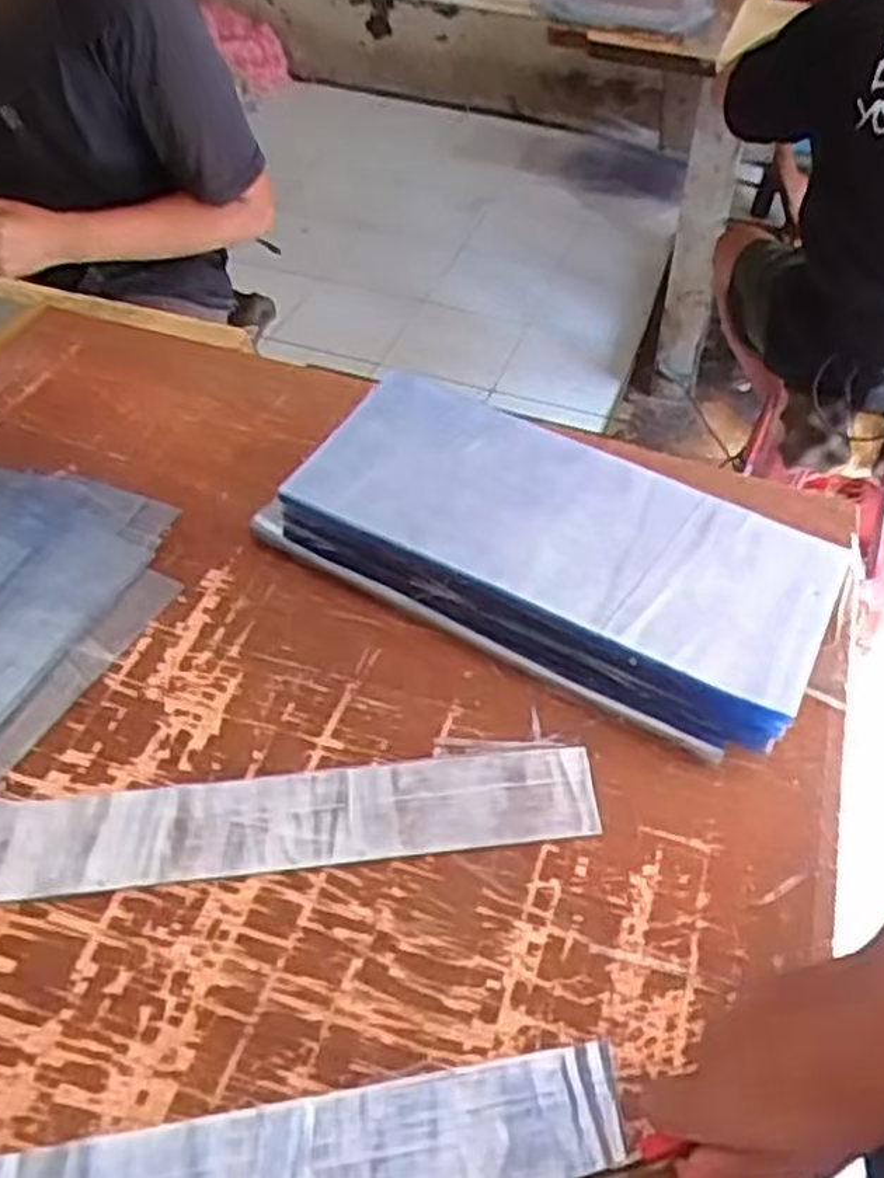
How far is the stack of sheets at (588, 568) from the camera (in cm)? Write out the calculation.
Opposite edges: (305, 460), (815, 667)
Actual size ≈ 39.6 cm
Size in the image = sqrt((815 - 305)^2 + (667 - 460)^2) = 550 px
Focal length ≈ 950 px
Depth = focal length * actual size / size in the image = 950 * 39.6 / 550 = 68.4 cm
